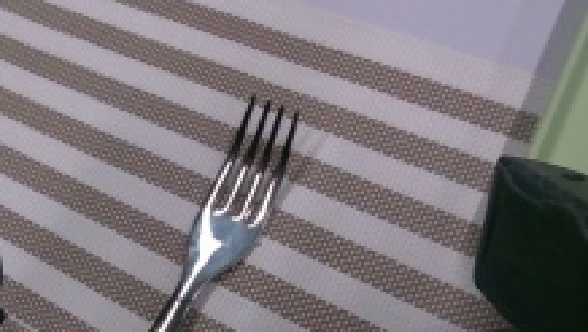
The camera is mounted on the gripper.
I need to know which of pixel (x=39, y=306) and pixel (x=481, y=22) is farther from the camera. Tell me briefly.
Pixel (x=481, y=22) is deeper.

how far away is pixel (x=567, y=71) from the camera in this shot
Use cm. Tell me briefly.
22.1 centimeters.

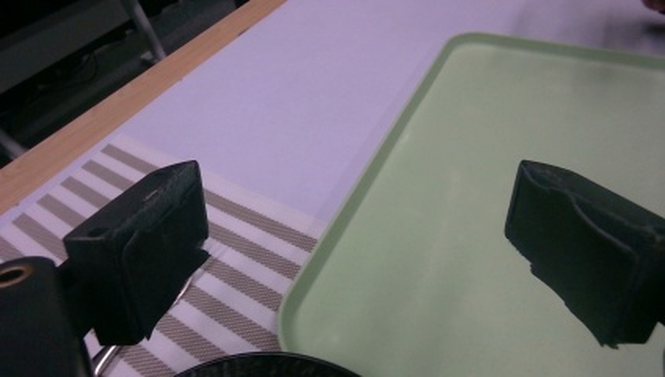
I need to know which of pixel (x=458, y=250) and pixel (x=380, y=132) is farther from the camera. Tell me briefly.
Pixel (x=380, y=132) is deeper.

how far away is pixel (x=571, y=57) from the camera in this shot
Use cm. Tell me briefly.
34.4 centimeters.

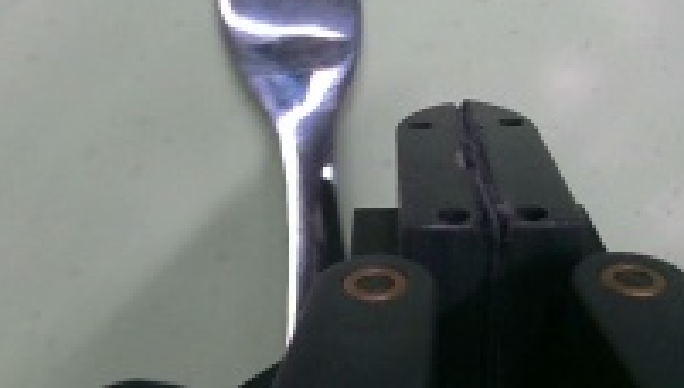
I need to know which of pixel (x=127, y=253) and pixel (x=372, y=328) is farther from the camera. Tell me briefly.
Pixel (x=127, y=253) is deeper.

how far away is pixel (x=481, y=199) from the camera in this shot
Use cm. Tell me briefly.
8.7 centimeters.

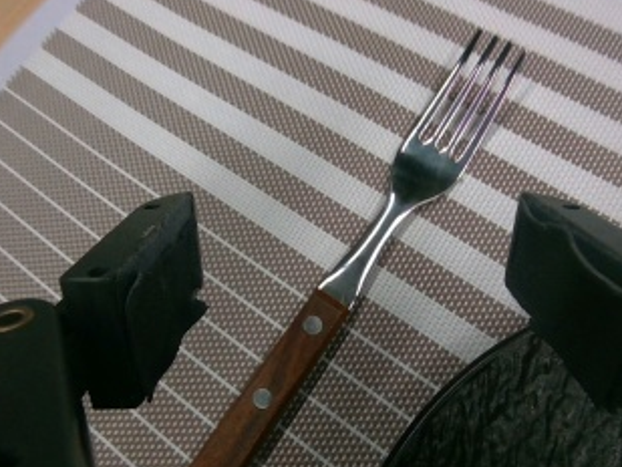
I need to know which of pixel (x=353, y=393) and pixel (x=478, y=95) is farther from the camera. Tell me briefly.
Pixel (x=478, y=95) is deeper.

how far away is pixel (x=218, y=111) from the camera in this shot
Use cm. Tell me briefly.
17.8 centimeters.

